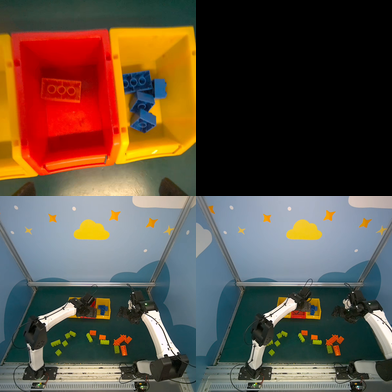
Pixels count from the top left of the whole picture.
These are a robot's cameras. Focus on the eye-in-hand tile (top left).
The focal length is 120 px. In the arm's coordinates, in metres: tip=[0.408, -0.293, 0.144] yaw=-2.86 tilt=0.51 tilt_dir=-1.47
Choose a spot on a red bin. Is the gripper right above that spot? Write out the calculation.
Red bin: pixel (58, 34)
Where the gripper would land: (87, 152)
Error right in the picture: about -0.038 m
Error up in the picture: about 0.140 m
Picture right, in the arm's axes = (cos(yaw), sin(yaw)) = (cos(-2.86), sin(-2.86)) = (-0.961, -0.278)
Picture up, in the arm's axes = (-sin(yaw), cos(yaw)) = (0.278, -0.961)
Move = error right * picture right + error up * picture up = -0.038 * (-0.961, -0.278) + 0.140 * (0.278, -0.961) = (0.075, -0.124) m
Goal = tip + move = (0.408, -0.293) + (0.075, -0.124) = (0.483, -0.417) m
Distance to move = sqrt(0.075^2 + (-0.124)^2) = 0.145 m
Lined up (within 0.02 m)? 0.145 >= 0.02, so no
